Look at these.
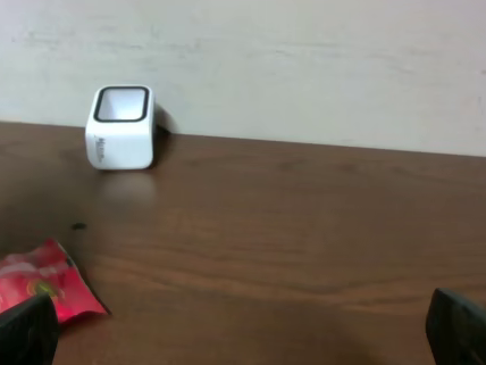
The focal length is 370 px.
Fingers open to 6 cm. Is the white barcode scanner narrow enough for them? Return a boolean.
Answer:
false
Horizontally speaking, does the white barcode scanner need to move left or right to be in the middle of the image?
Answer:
right
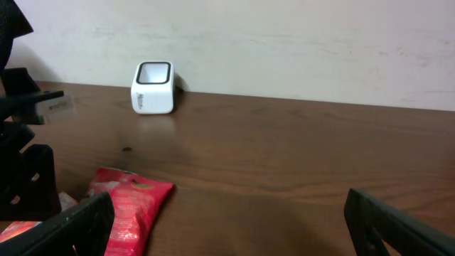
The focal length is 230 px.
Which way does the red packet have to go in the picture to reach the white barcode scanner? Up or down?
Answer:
up
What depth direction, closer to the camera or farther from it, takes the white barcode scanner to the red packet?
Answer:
closer
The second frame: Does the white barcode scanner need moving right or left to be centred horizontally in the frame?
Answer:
right
